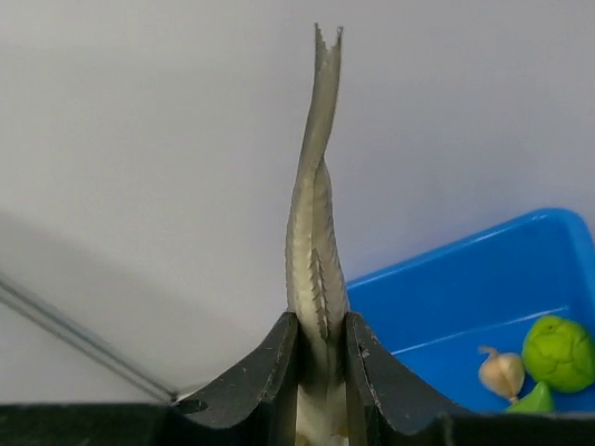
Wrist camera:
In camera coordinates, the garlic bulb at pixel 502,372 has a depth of 17.4 inches.
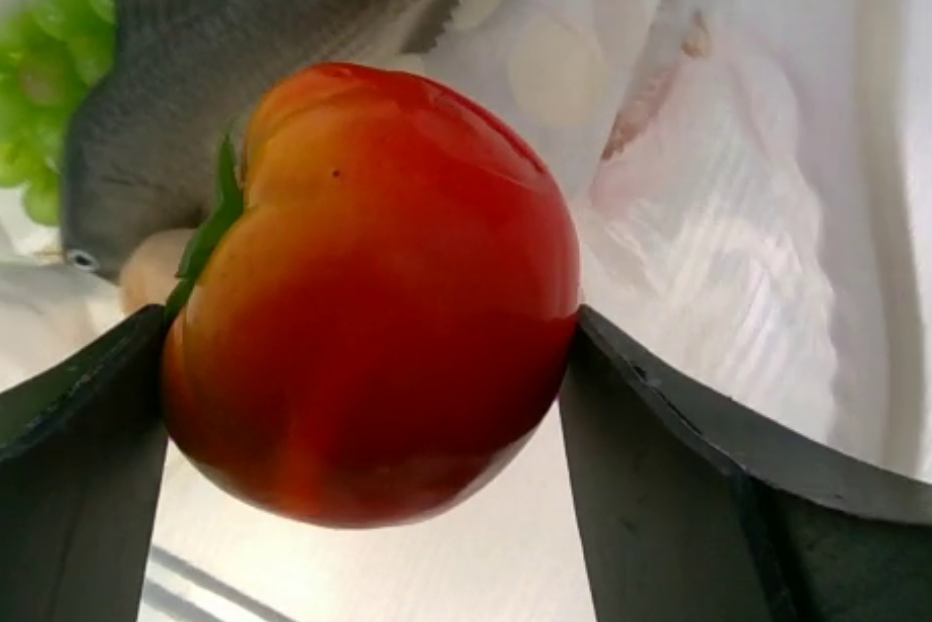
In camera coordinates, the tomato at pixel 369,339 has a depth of 4.4 inches.
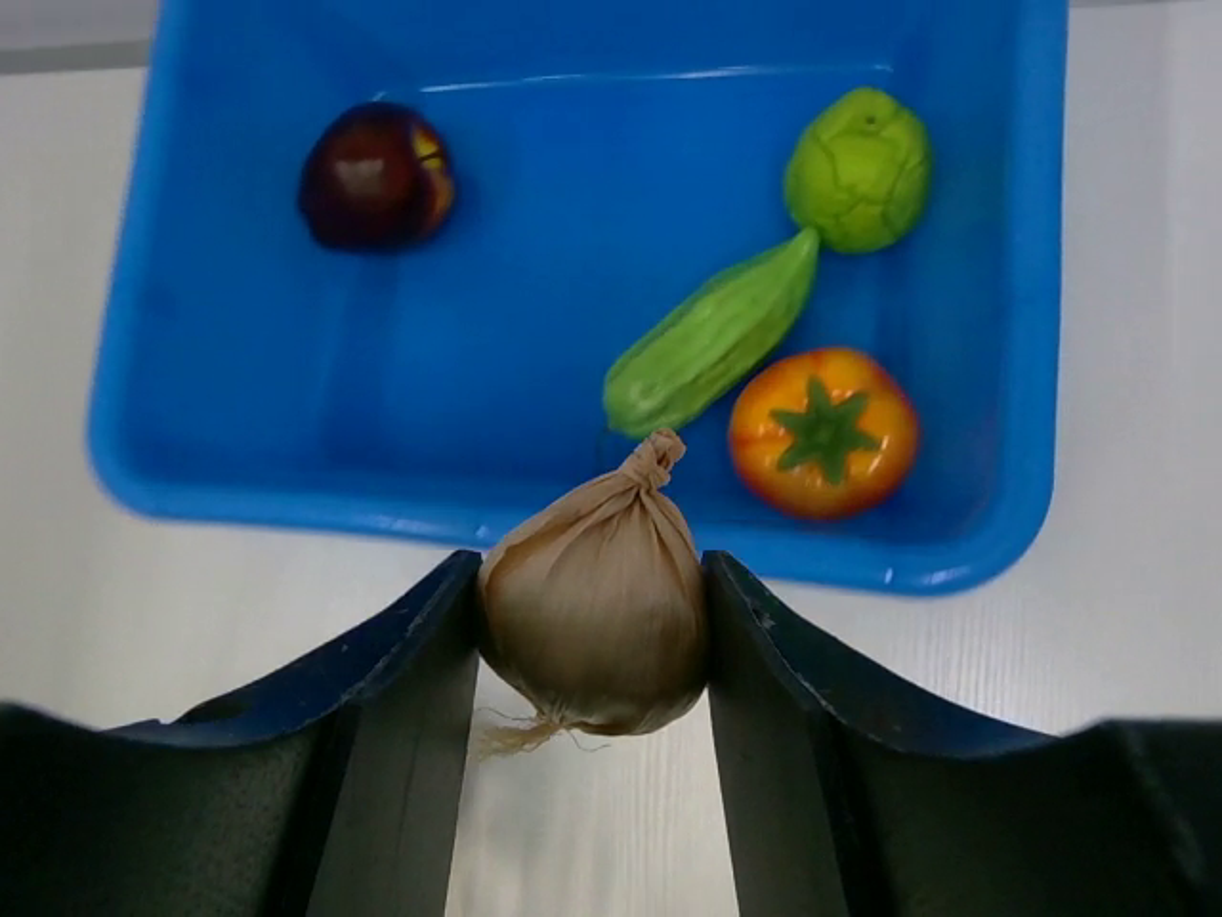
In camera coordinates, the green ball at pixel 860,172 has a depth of 12.8 inches.
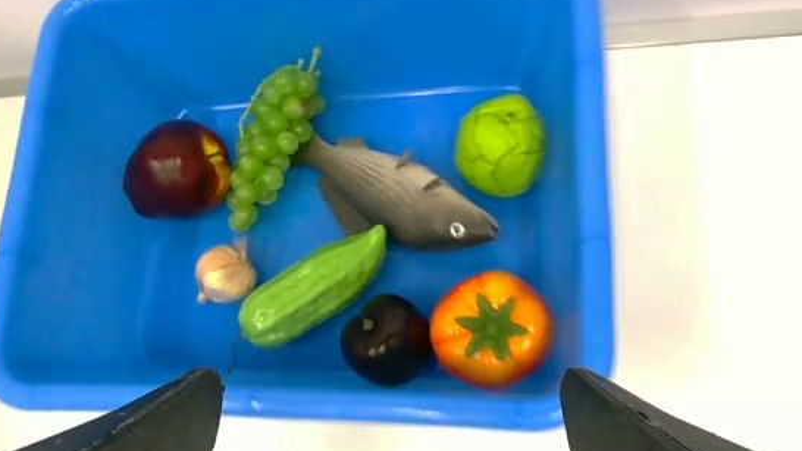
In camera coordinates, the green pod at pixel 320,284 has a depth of 16.4 inches.
